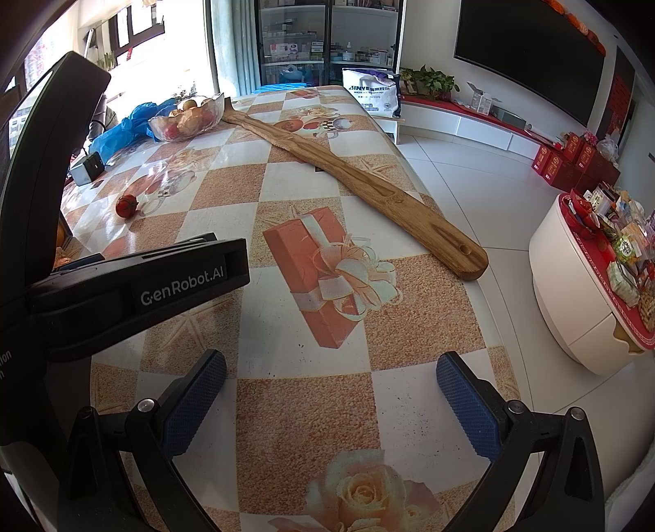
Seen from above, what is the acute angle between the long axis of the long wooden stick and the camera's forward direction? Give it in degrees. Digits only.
36

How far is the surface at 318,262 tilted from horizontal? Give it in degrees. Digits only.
1

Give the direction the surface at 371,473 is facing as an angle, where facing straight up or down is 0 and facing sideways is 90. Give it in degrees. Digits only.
0

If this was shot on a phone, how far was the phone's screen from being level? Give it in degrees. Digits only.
38

